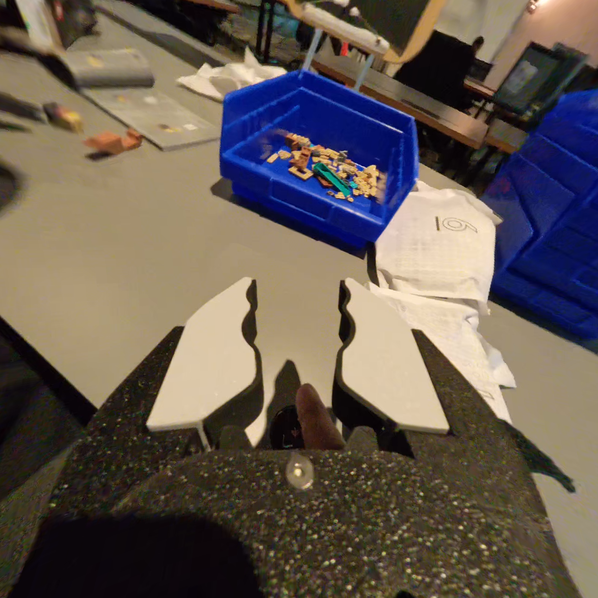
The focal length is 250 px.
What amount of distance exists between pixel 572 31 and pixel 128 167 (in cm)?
772.6

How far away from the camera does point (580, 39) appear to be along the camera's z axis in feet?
14.038

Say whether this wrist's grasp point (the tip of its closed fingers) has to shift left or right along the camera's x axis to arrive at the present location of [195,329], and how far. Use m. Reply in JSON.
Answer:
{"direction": "left", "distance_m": 0.037}

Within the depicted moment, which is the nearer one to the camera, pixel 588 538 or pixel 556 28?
pixel 588 538

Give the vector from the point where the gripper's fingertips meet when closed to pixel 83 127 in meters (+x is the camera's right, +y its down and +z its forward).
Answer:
(-0.282, -0.215, 0.185)

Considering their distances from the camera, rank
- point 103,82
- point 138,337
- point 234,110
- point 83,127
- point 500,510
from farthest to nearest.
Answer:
point 103,82, point 83,127, point 234,110, point 138,337, point 500,510

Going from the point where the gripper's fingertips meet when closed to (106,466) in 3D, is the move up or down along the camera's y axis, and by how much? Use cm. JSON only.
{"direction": "down", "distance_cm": 4.5}

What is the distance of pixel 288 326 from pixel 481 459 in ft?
0.588

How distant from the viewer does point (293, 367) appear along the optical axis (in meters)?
0.206

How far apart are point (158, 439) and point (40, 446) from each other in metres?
0.195

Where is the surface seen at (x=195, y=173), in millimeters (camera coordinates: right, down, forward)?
(-138, -168, 335)

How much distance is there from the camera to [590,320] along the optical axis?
347mm

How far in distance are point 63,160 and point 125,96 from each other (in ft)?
0.691

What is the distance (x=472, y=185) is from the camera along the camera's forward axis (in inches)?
97.91

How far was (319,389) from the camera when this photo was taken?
0.200 meters

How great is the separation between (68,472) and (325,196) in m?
0.286

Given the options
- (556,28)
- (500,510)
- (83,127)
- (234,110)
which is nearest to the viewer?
(500,510)

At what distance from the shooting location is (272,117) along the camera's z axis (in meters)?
0.367

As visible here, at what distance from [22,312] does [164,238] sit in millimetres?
119

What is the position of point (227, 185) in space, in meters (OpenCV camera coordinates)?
(-0.096, -0.153, 0.339)

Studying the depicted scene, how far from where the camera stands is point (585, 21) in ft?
13.772

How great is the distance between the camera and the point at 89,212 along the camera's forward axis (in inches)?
9.68

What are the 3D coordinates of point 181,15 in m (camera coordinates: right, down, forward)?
(-1.014, -2.449, 2.164)

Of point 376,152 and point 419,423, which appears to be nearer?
point 419,423

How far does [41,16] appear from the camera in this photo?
412 mm

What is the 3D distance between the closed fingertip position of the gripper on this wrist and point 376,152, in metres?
0.454

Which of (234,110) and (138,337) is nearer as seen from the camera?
(138,337)
